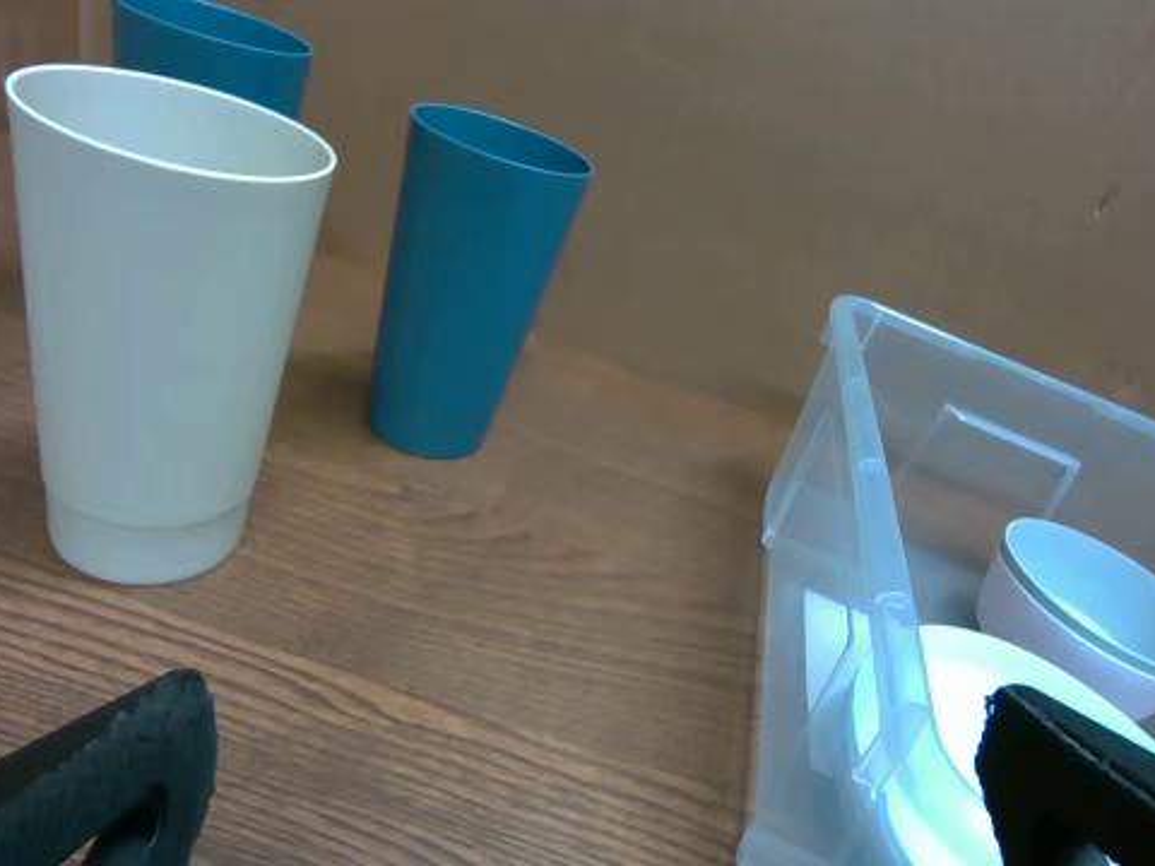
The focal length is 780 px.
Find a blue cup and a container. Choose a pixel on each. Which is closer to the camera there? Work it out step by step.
Blue cup: pixel (492, 191), depth ~ 34.0 cm
Container: pixel (946, 443), depth ~ 49.0 cm
Comparison: 34.0 < 49.0
Answer: blue cup
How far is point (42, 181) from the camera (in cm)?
20.6
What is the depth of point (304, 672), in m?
0.282
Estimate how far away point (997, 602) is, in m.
0.409
